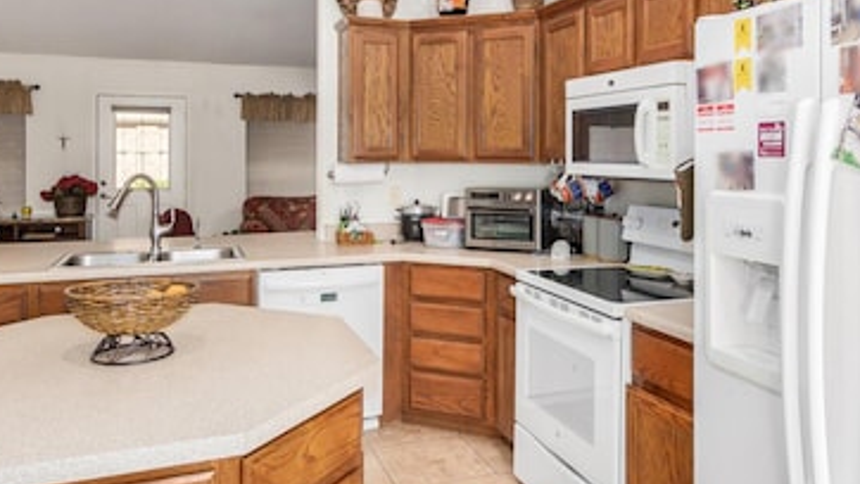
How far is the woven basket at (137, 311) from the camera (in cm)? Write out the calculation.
Edges: (66, 306), (193, 302)
Real span ≈ 26.7 cm
Span in the image = sqrt((193 - 66)^2 + (306 - 302)^2) = 127 px
Focal length ≈ 750 px
Distance from the camera = focal length * real span / span in the image = 750 * 26.7 / 127 = 157.7 cm
